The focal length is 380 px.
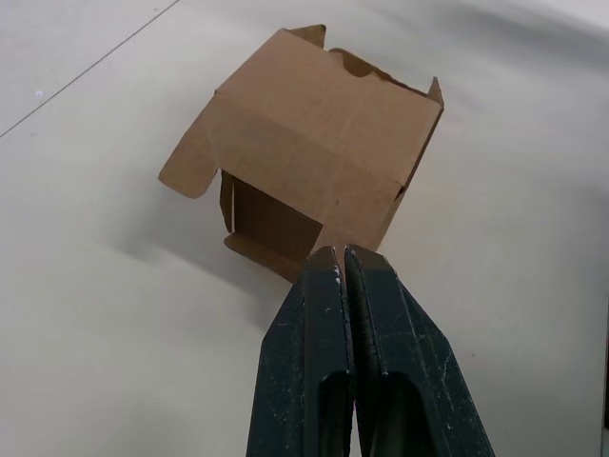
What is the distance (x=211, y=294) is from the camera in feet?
0.65

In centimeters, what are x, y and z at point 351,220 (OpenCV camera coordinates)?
(1.8, -0.3, 14.3)

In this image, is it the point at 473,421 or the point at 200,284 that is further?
the point at 200,284

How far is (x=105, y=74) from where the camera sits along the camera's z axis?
28.2 centimetres

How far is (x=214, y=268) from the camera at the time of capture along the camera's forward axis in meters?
0.21

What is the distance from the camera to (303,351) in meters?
0.06

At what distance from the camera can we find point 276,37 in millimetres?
194

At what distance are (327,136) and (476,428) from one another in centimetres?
12.4

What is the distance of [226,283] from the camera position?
0.20 m

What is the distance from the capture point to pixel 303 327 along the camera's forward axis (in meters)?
0.07

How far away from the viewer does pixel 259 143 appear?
157 millimetres

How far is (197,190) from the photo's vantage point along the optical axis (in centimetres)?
15.4

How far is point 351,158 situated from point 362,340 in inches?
3.98

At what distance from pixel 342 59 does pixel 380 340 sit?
159mm

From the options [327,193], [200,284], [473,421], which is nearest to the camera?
[473,421]

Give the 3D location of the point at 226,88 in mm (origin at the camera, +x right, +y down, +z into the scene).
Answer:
(-36, -64, 170)

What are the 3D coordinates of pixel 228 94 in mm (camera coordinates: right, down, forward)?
(-34, -60, 168)

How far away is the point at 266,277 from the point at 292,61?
0.371ft

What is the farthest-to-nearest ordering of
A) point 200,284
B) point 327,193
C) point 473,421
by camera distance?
point 200,284
point 327,193
point 473,421

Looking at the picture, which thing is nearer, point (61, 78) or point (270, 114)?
point (270, 114)

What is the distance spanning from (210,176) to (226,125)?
24 mm

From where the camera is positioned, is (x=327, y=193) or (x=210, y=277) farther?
(x=210, y=277)

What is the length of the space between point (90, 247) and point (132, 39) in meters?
0.20
